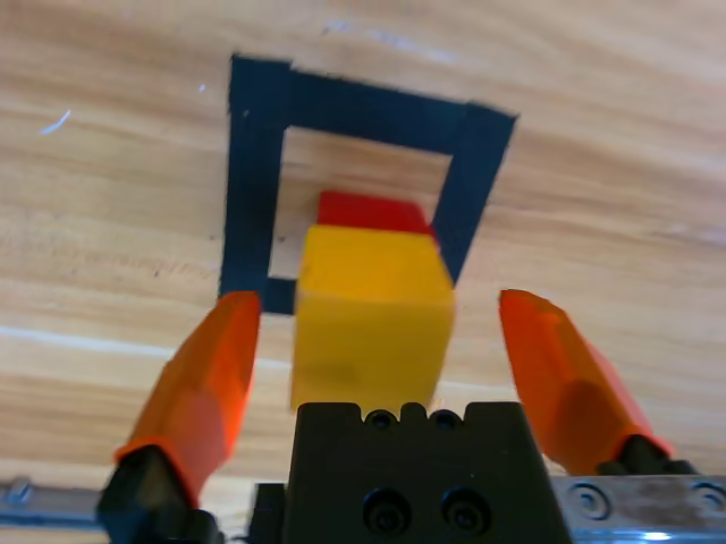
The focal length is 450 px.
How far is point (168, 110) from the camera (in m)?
0.154
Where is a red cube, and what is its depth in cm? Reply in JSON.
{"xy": [371, 211], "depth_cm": 16.3}
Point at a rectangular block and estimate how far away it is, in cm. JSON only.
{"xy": [374, 300], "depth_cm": 10.5}
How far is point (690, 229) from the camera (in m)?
0.190
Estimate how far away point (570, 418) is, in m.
0.107
